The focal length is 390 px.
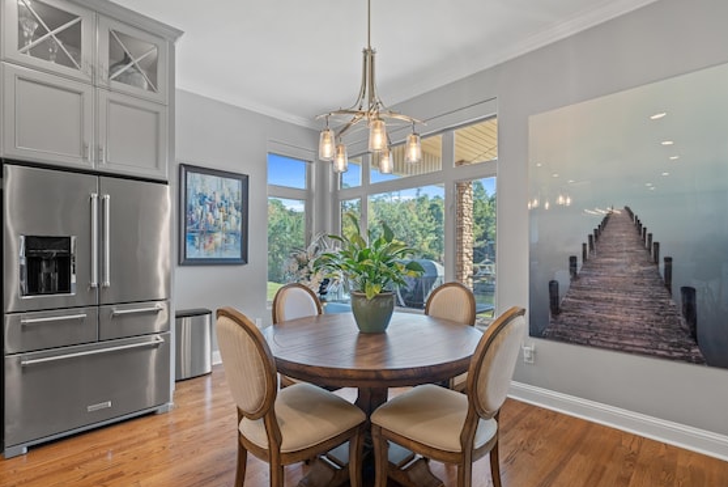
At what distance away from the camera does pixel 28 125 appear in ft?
7.88

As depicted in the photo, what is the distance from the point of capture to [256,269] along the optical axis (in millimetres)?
4486

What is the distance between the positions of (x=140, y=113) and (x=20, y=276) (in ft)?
4.35

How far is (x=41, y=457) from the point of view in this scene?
7.56 ft

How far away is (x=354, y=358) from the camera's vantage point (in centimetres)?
171

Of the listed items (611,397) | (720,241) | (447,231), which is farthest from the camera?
(447,231)

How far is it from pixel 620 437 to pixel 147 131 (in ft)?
12.8

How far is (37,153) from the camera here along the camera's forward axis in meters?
2.43

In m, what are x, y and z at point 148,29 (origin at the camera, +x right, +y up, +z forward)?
(-1.58, 1.57, 2.89)

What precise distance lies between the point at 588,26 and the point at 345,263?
98.0 inches

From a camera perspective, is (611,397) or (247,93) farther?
(247,93)

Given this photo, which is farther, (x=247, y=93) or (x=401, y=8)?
(x=247, y=93)

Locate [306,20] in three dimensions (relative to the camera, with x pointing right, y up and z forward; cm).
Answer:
(-42, 164, 288)

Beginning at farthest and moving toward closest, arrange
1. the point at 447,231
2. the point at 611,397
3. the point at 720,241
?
1. the point at 447,231
2. the point at 611,397
3. the point at 720,241

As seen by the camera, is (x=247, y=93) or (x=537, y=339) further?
(x=247, y=93)

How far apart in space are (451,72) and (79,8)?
2.88m

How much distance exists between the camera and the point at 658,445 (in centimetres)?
238

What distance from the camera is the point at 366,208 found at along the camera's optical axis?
4.75m

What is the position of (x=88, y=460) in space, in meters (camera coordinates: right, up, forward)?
(-1.61, -1.27, 2.28)

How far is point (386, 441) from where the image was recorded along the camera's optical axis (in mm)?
1799

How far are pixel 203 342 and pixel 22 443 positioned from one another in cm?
153

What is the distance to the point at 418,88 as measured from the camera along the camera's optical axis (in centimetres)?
396

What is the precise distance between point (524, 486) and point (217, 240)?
11.3ft
